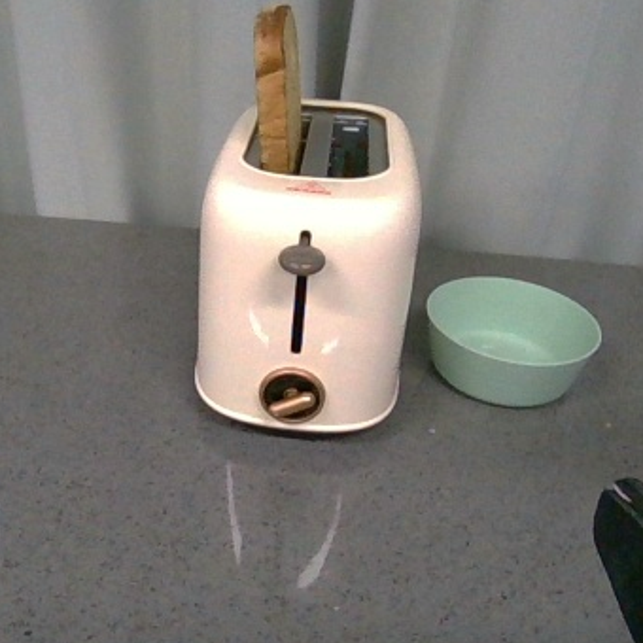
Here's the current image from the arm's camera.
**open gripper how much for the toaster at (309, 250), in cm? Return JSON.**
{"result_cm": 12.0}

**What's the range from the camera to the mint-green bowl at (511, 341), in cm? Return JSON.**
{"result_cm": 57.9}

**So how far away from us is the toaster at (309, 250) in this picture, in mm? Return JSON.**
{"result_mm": 387}

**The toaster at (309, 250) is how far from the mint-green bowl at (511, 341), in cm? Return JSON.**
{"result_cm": 26.6}

